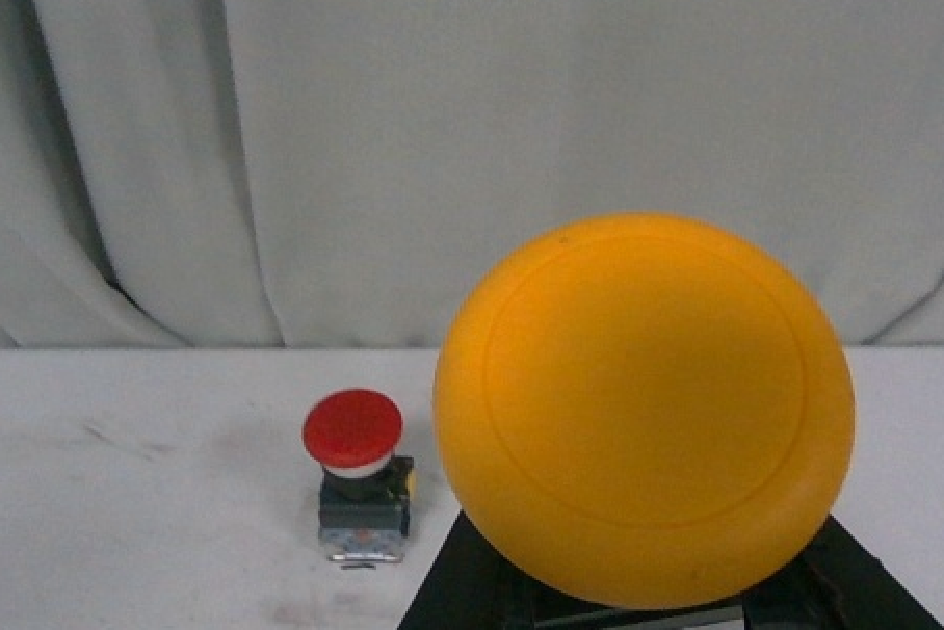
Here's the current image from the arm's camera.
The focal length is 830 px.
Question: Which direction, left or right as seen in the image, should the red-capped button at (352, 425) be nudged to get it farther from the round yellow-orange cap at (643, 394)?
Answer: left

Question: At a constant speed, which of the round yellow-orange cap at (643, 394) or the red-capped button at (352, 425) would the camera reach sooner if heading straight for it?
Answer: the round yellow-orange cap

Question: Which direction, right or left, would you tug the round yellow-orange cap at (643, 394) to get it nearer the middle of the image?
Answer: left

